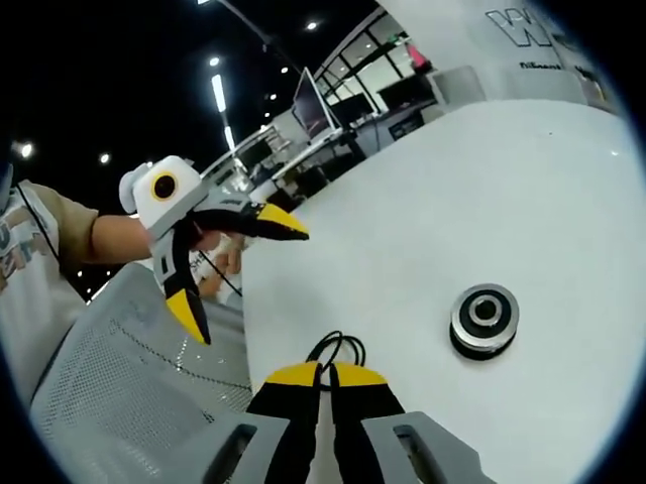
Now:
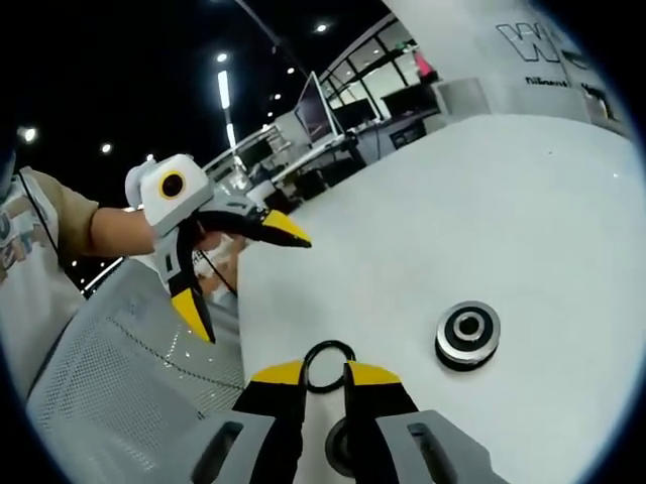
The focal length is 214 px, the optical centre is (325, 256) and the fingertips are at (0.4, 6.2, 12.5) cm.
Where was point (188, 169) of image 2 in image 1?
[180, 170]
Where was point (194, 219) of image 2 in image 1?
[190, 219]
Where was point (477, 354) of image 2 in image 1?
[495, 341]
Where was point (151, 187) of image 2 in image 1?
[144, 189]
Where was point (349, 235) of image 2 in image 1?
[351, 227]
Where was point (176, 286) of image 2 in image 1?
[171, 288]
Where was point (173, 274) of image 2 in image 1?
[168, 276]
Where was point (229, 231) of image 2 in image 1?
[225, 229]
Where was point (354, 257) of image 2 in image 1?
[357, 248]
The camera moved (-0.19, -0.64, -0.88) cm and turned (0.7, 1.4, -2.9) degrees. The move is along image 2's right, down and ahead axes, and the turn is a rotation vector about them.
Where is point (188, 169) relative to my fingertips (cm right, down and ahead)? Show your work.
In image 1: (180, 170)
Lens distortion: large, but it has little effect on this depth
Without the rotation = (180, 170) rotated by (-0.7, -1.4, 2.9) degrees = (178, 164)
Shift in x = 178 - 188 = -10 px
Pixels from centre = 178 - 325 = -147 px
Depth = (focal length · move right - pixels from centre · move ahead) / shift = (214 · (-0.19) - (-147) · (-0.88)) / (-10) = (-40.66 - 129.36) / (-10) = -170.02 / (-10) = 17.0 cm
Right of the camera ≈ -13.8 cm
Down from the camera ≈ -8.7 cm
Offset = (right, down, depth) - fingertips = (-13.8, -8.7, 17.0) - (0.4, 6.2, 12.5) = (-14.2, -14.9, 4.5) cm
Between the fingers? no
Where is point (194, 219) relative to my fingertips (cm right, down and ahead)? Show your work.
In image 1: (190, 219)
Lens distortion: too large to triangulate
Depth ≈ 19.7 cm
Right of the camera ≈ -14.1 cm
Down from the camera ≈ -4.0 cm
Offset = (right, down, depth) - fingertips = (-14.1, -4.0, 19.7) - (0.4, 6.2, 12.5) = (-14.5, -10.2, 7.2) cm
Between the fingers? no
